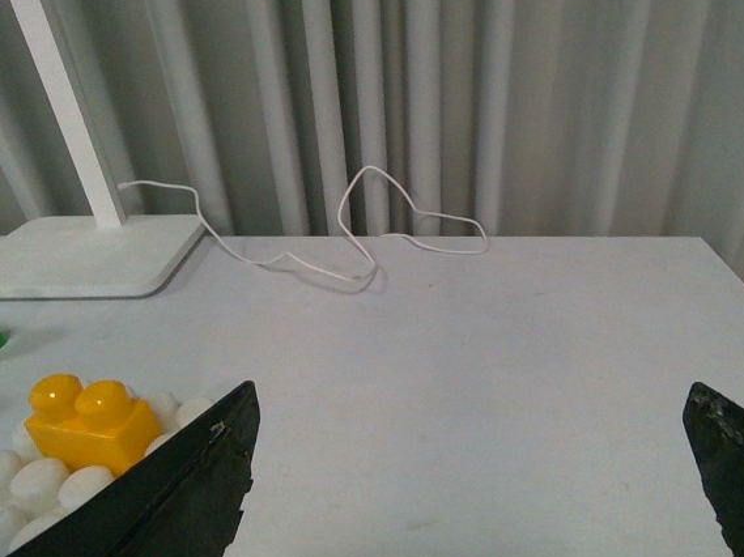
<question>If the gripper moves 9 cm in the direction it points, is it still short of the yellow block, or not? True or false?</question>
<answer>True</answer>
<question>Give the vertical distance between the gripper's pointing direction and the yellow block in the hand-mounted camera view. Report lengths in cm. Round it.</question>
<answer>Down by 14 cm</answer>
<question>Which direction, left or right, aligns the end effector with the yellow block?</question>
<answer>Left</answer>
